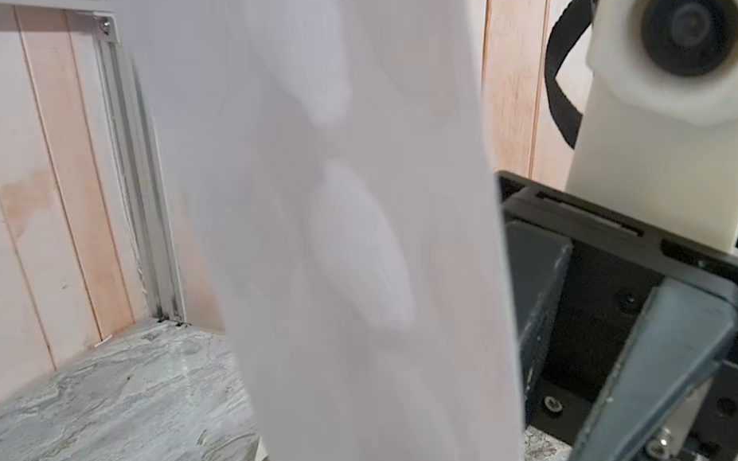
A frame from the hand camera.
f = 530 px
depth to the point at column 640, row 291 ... 0.127 meters
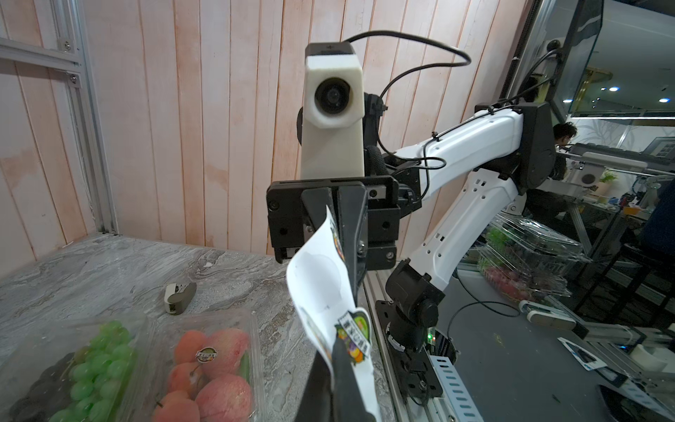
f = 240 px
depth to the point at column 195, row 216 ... 0.670 meters
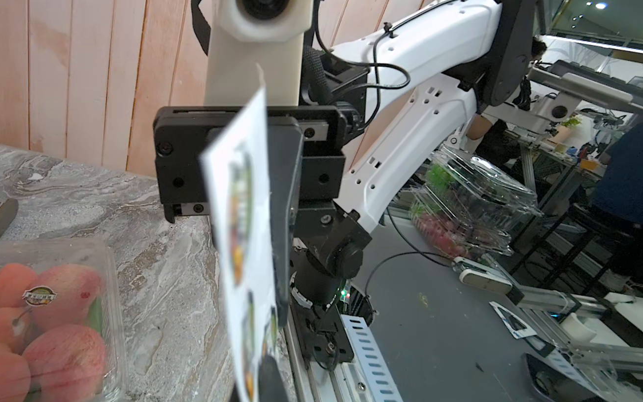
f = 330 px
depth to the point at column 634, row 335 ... 0.814 meters
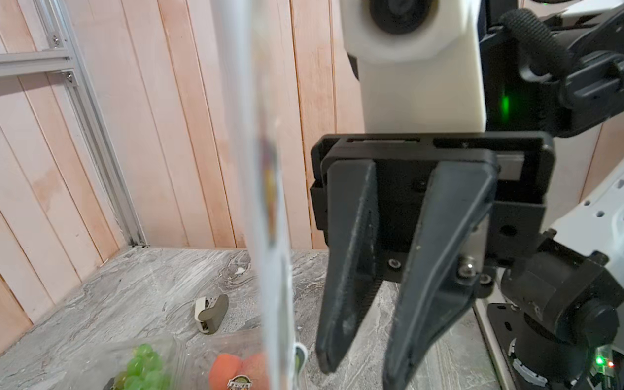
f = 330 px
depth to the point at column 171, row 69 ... 0.644 meters
